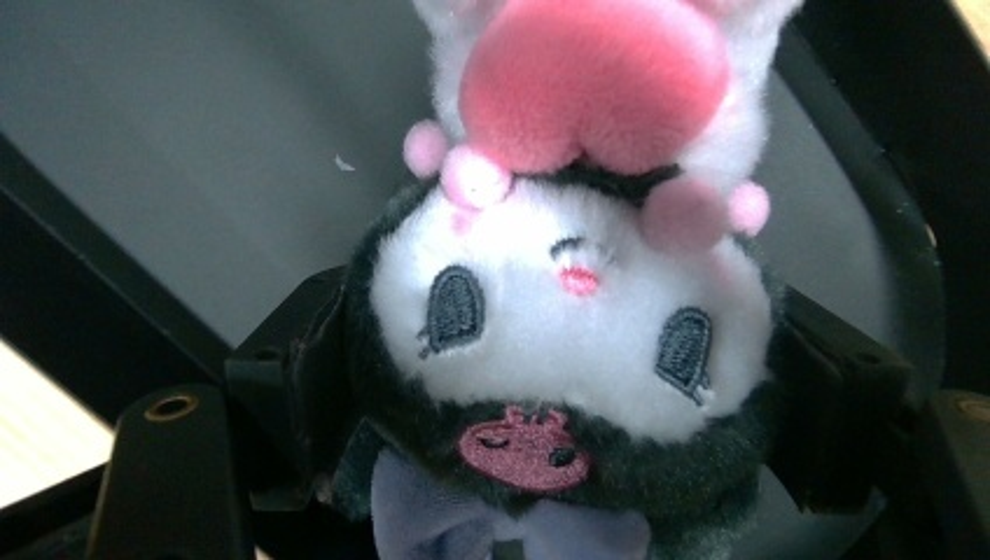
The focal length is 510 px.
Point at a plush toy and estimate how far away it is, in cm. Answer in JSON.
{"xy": [561, 292], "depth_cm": 5.8}
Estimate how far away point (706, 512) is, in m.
0.07
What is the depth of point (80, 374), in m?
0.09
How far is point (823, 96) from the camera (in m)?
0.11
